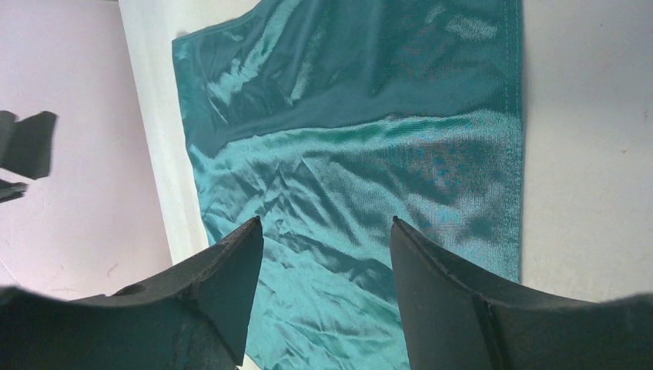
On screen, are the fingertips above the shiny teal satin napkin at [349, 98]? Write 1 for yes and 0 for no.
0
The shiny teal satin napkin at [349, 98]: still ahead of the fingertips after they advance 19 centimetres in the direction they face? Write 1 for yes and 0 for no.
0
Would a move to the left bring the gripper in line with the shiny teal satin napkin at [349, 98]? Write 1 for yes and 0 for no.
0
